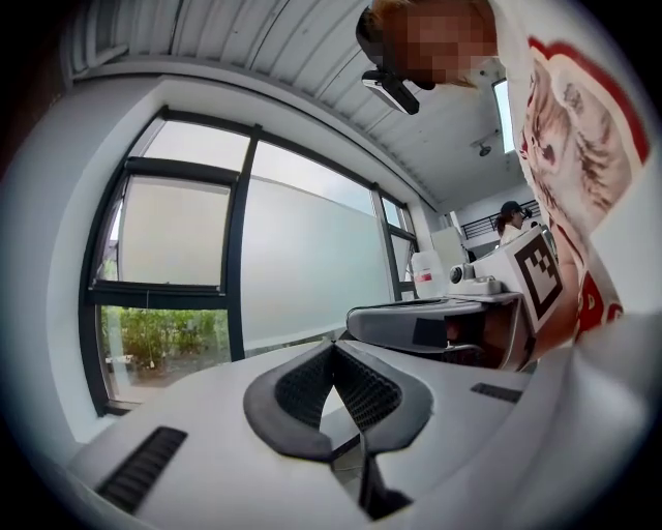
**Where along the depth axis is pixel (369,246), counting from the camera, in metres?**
1.730

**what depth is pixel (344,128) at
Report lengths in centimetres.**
125.0

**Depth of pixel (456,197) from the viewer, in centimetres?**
262.8

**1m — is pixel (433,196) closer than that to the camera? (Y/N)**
N

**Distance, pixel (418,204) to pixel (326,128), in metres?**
1.925

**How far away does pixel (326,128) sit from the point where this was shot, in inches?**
46.9

